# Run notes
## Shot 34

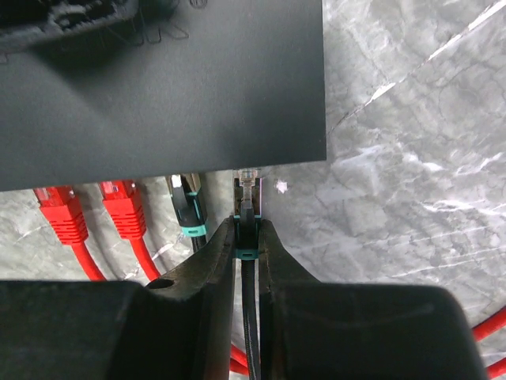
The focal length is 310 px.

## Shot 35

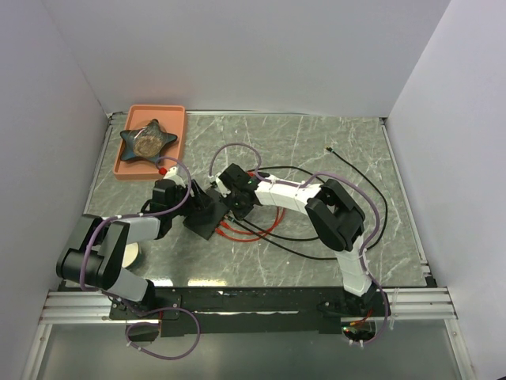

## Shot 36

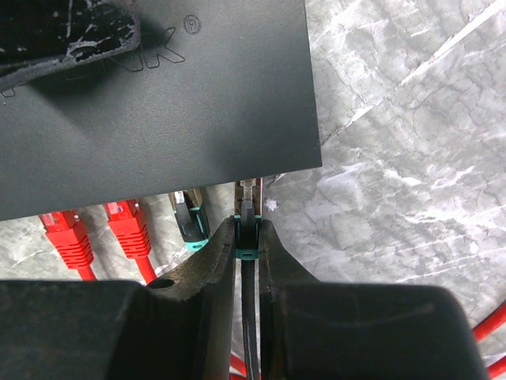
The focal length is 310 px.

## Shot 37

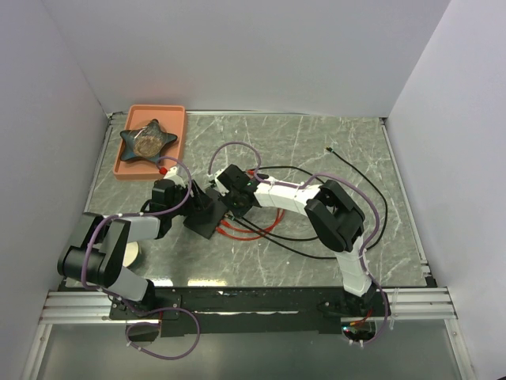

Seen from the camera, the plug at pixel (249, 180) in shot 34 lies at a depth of 0.130 metres.
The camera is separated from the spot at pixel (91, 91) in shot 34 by 0.101 metres.
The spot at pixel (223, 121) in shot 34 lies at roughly 0.103 metres from the camera.
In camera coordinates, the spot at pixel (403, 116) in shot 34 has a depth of 0.125 metres.
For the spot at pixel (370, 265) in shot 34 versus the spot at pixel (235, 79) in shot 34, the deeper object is the spot at pixel (370, 265) in shot 34.
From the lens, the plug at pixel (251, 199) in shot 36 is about 0.129 metres away.
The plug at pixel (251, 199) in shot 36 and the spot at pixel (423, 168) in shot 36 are 0.080 metres apart.
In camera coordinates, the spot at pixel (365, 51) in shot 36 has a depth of 0.122 metres.
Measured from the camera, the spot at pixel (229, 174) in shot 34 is 0.140 metres away.
